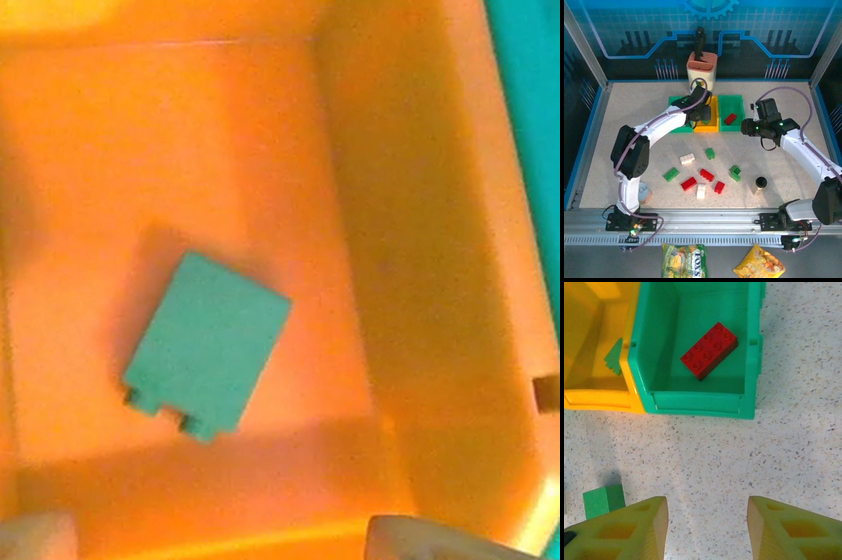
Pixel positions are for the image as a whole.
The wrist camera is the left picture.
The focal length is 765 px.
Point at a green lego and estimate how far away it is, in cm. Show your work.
Location: (206, 345)
Edge pixels: (173, 410), (240, 275)
Span in pixels = √((240 - 173)² + (410 - 275)²) = 151 px
Physical span ≈ 3.9 cm
Distance = focal length · physical span / span in pixels = 765 · 3.9 / 151 = 19.8 cm
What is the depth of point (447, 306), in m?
0.169
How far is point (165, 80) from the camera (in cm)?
22.4
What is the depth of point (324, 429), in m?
0.211
